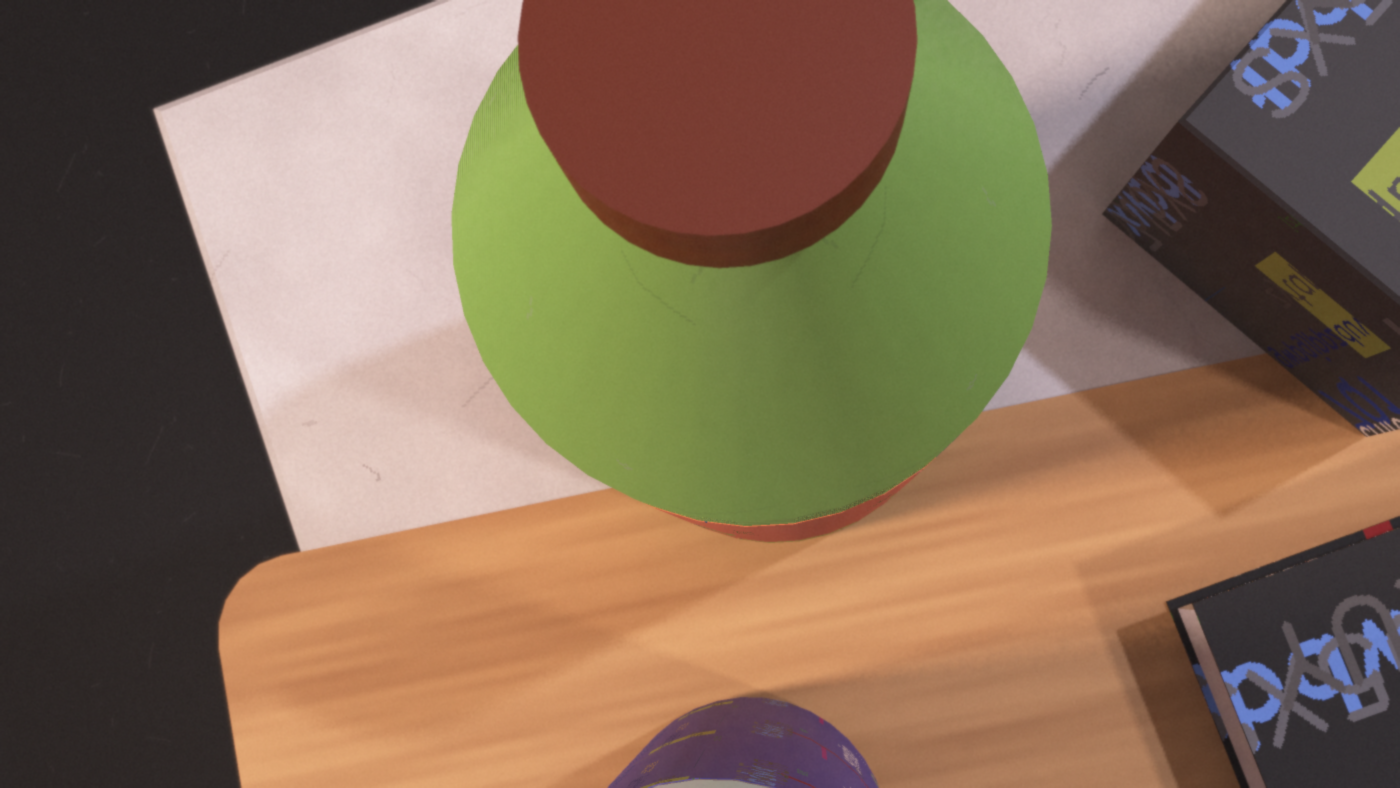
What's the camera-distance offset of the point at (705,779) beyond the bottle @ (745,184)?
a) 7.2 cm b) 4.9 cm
a

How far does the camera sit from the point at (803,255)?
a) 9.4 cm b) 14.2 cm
b

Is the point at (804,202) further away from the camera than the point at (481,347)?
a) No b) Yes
a

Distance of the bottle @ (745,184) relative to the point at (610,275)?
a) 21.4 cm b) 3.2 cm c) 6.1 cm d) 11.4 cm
b

